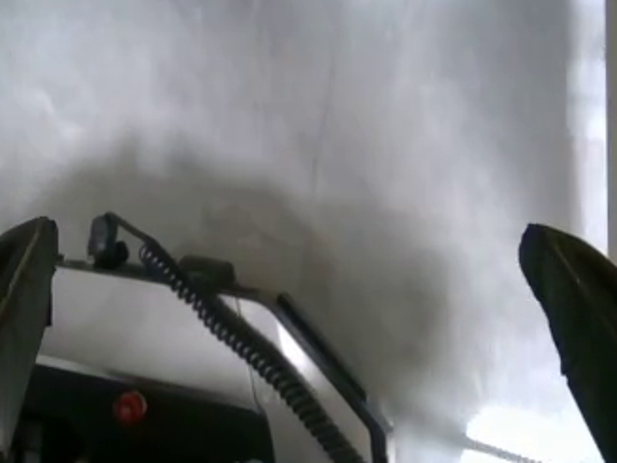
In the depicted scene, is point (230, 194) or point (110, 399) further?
point (230, 194)

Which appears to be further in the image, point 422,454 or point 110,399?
point 422,454

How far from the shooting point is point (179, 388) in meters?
0.539

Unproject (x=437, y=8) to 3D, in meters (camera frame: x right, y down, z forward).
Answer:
(0.143, -0.253, 0.726)

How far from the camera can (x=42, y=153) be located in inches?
31.60

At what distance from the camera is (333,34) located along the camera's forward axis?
743 mm

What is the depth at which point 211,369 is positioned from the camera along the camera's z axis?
529 millimetres

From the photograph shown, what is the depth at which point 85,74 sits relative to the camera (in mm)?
787

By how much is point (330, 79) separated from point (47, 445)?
509mm

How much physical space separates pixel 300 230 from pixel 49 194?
345 mm

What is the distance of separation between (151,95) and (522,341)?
541 mm

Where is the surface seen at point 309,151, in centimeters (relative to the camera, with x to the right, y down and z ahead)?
(-0.1, -9.7, 75.6)

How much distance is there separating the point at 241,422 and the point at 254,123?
38.0cm

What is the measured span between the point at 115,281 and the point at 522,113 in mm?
481

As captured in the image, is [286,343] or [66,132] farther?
[66,132]

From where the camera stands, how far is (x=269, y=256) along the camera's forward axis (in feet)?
2.528

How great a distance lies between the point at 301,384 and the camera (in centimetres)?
51.2

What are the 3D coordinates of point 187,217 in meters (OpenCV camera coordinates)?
(-0.157, -0.018, 0.781)

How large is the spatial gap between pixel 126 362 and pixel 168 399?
0.053m

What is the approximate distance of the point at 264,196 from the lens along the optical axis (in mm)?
766

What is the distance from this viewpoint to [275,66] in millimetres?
754
